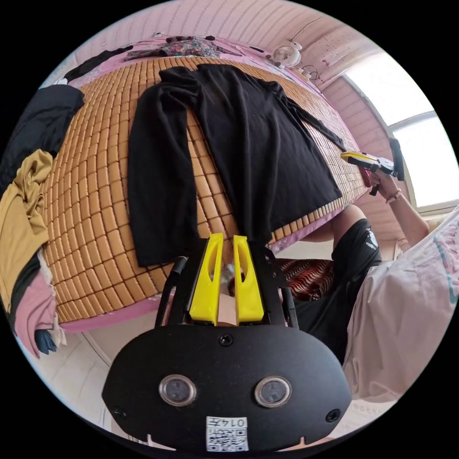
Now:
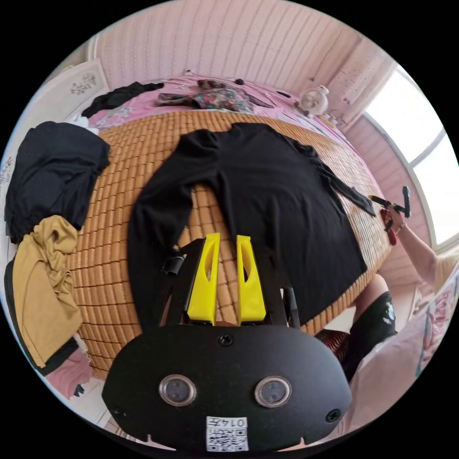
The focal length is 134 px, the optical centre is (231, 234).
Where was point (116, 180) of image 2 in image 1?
[92, 113]
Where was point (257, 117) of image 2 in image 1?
[222, 60]
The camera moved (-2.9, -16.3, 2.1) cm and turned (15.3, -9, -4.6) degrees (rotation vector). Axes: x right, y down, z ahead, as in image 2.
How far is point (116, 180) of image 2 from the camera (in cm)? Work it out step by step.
Same point in image 1: (92, 113)
Lens distortion: too large to triangulate
Estimated depth ≈ 24.5 cm
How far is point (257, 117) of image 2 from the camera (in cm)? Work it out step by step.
Same point in image 1: (222, 60)
Lens distortion: too large to triangulate
Estimated depth ≈ 46.2 cm
